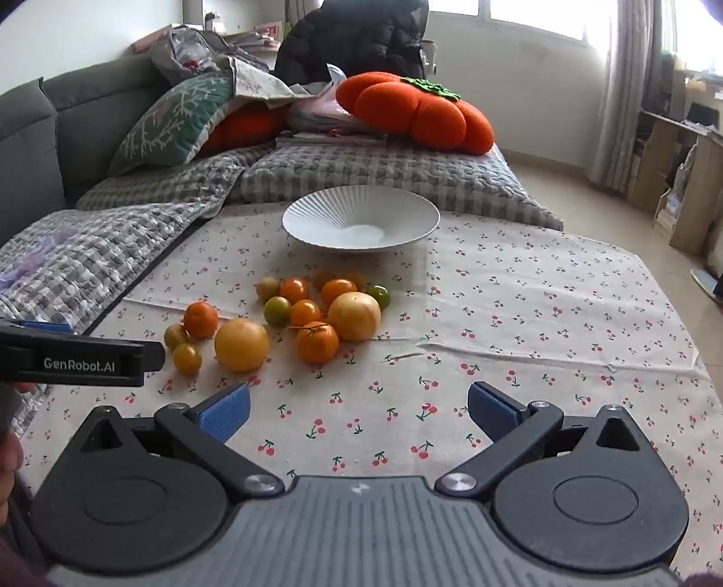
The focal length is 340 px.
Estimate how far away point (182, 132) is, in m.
0.564
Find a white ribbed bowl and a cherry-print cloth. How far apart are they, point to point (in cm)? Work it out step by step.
White ribbed bowl: at (360, 221), depth ≈ 49.5 cm
Cherry-print cloth: at (519, 325), depth ≈ 33.5 cm
Difference in the image plane ≈ 22.6 cm
Depth difference = 49.5 - 33.5 = 16.0 cm
Distance = √(difference in the image plane² + depth difference²) = √(22.6² + 16.0²) = 27.7 cm
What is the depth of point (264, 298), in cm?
36.9
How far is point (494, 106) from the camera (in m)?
1.905
